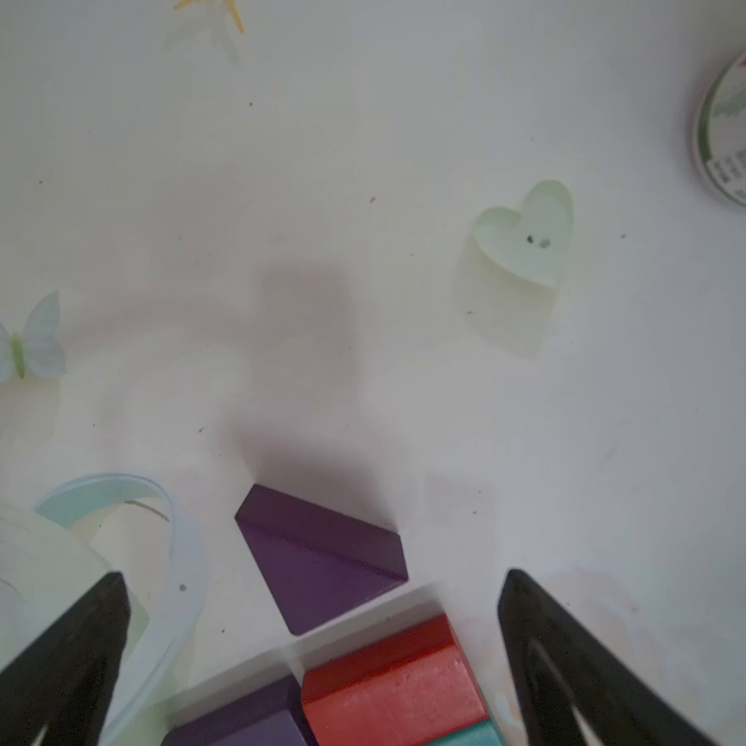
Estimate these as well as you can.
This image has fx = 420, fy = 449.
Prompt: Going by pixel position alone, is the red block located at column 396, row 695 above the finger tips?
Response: No

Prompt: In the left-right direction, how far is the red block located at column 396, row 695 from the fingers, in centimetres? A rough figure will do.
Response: Right 3 cm

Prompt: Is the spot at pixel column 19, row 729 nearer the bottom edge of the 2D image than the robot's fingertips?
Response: Yes

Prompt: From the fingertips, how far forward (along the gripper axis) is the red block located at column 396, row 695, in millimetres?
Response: 23 mm

